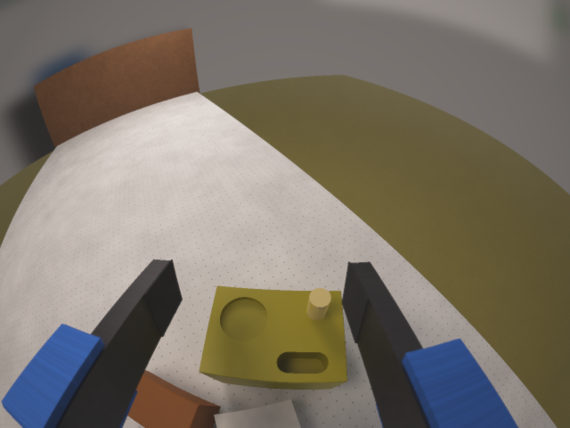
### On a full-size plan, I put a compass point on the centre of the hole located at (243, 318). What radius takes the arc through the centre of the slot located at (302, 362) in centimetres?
5 centimetres.

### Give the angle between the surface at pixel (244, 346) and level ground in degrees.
0°.

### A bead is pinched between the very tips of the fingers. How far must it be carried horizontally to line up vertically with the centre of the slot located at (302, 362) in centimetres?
3 centimetres.

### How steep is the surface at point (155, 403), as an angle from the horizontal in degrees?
0°.

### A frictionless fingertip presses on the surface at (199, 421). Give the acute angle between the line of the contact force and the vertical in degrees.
90°.

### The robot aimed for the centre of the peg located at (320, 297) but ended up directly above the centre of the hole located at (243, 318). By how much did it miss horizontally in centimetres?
5 centimetres.

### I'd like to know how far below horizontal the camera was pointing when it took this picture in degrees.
43°.

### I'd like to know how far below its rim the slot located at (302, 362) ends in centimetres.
2 centimetres.

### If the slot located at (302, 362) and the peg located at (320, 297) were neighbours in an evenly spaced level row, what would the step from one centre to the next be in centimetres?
4 centimetres.

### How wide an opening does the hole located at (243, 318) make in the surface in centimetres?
3 centimetres.

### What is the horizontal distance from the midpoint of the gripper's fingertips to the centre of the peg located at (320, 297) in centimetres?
3 centimetres.

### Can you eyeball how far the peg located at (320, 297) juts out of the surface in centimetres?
2 centimetres.

